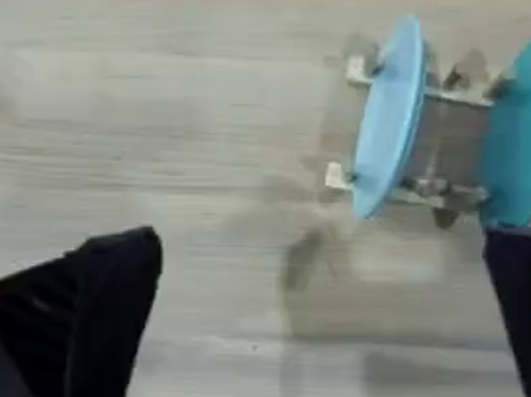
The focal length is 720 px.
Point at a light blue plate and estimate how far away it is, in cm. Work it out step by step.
Position in the image: (398, 83)
Edges: (366, 217), (416, 17)
Size in pixels = √((416 - 366)² + (217 - 17)²) = 206 px
Physical size ≈ 10.7 cm
Depth = focal length × physical size / size in pixels = 720 × 10.7 / 206 = 37.4 cm
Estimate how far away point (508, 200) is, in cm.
38.7
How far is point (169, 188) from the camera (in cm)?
46.3
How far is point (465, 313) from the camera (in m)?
0.450
